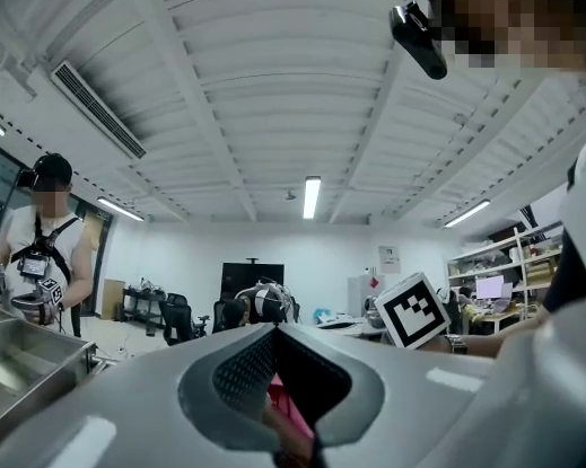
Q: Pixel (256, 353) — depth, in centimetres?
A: ~8.5 cm
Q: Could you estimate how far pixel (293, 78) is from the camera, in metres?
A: ~1.351 m
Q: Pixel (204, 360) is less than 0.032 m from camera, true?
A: No
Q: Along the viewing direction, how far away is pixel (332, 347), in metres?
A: ~0.076 m
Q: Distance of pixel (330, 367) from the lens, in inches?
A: ~2.6 in
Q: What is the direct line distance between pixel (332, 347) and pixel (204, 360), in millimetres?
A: ~62 mm
